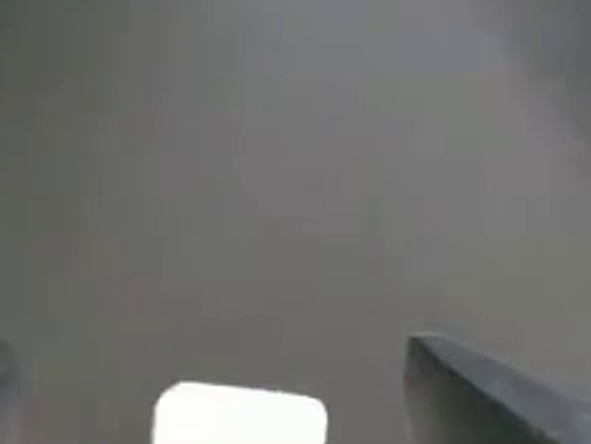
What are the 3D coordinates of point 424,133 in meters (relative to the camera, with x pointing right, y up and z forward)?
(0.029, 0.021, 0.202)

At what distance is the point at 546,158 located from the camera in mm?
198

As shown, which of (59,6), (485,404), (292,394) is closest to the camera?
(485,404)

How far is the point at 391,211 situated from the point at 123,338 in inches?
2.78

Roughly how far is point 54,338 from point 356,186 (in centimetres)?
8.2

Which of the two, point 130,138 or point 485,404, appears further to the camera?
point 130,138

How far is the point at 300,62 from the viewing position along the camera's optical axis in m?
0.208

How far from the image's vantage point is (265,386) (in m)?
0.192

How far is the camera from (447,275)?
7.65 inches

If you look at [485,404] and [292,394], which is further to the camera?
[292,394]

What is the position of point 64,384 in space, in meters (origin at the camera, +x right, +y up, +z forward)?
(-0.057, -0.040, 0.195)

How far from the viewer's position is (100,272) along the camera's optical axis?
20.1 centimetres

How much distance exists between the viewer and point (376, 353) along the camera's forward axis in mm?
191

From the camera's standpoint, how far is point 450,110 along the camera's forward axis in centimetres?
20.2

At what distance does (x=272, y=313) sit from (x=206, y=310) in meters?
0.016

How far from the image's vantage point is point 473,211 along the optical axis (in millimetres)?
197

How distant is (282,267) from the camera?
19.7 cm

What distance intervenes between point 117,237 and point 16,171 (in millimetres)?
34

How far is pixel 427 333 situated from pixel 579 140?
0.055 m

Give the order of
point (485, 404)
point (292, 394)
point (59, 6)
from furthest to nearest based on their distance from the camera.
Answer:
point (59, 6) → point (292, 394) → point (485, 404)

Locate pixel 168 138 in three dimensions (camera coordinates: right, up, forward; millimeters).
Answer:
(-32, 21, 207)

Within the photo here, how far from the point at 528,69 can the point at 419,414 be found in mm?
120
